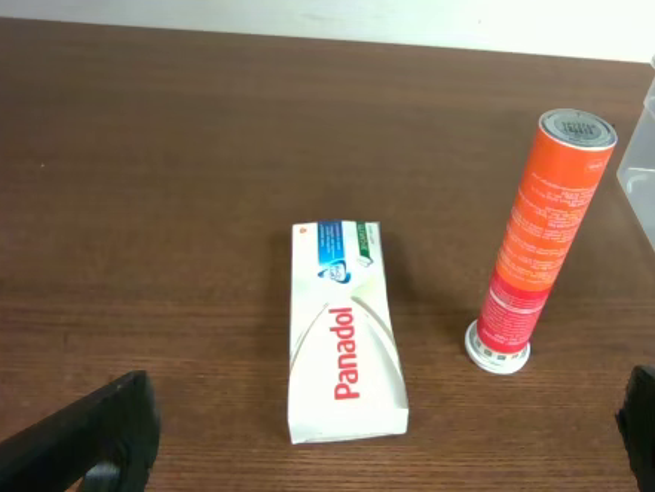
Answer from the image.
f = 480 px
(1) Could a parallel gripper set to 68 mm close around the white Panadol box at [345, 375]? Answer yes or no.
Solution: Yes.
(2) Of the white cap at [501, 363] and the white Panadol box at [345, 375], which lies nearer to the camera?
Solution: white Panadol box
